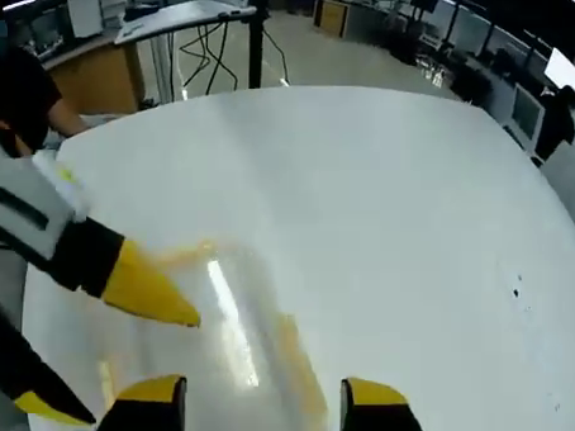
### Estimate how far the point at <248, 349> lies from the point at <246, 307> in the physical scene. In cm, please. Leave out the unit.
3.6

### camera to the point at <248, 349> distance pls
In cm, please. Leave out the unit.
18.8

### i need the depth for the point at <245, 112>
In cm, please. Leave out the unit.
40.1

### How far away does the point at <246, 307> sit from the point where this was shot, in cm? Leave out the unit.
21.0

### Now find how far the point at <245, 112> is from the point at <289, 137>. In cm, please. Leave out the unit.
9.5

